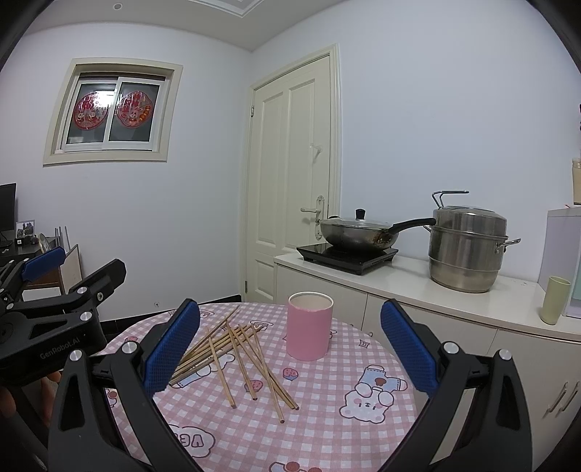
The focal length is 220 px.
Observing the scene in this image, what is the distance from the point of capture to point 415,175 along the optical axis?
0.873 m

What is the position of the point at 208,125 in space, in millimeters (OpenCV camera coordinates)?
(-655, -901, 1575)

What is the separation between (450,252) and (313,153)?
99.7 cm

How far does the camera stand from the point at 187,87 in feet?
4.527

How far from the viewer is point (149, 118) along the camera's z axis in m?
1.310

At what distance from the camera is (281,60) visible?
1.417m

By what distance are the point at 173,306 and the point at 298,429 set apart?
1.693m

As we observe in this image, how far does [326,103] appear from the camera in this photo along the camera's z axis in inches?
46.16

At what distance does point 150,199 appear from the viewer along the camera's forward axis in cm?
137.9

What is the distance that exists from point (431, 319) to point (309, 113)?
131.6 centimetres

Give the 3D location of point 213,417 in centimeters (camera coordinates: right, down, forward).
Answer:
(-10.1, 23.9, 21.3)

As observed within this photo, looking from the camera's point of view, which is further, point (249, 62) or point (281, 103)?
point (249, 62)

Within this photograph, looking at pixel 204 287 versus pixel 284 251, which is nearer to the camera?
pixel 284 251

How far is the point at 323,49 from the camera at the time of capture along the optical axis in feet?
3.641

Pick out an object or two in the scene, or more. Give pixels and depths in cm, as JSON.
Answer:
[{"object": "table", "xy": [326, 417], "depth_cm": 22.6}, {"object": "pink cup", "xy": [309, 330], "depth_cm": 34.9}]

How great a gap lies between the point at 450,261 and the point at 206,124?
1.822 metres

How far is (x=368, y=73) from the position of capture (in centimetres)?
94.5
